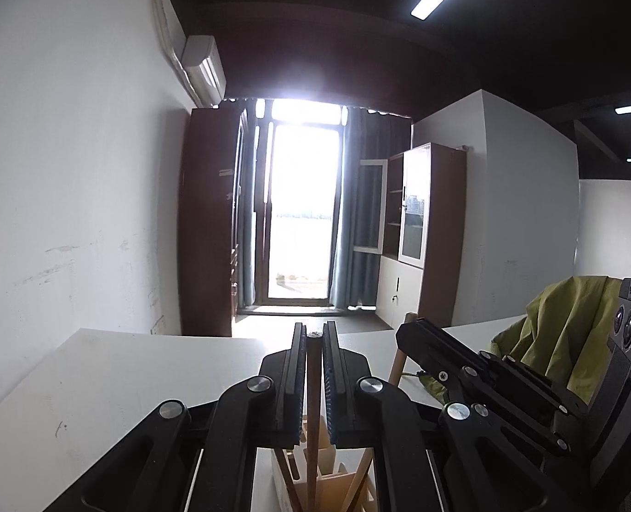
The image puts the white table at <102, 396> at a depth of 0.4 m.
Relative to the camera, the spot at <185, 213> is deeper than the spot at <358, 370> by 2.0 m.
The spot at <157, 74> is at a depth of 1.2 m.
Subtracting the depth of the spot at <520, 300> from that of the spot at <247, 272> gives 1.0 m.
From the viewpoint, the spot at <130, 223> is farther than the spot at <109, 173> by approximately 0.3 m.
The straight-line distance between the white table at <102, 396> and the spot at <130, 223> is 1.0 m.
